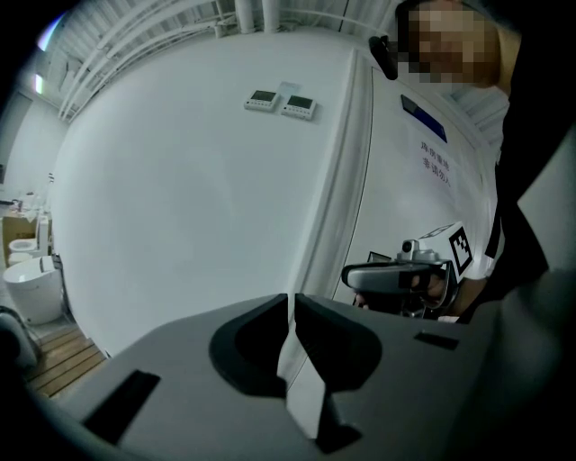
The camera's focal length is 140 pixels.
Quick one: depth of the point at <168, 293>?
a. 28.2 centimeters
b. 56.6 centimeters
a
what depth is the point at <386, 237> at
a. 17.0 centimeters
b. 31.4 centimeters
b
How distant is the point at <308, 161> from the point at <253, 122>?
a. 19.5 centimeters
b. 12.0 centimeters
a
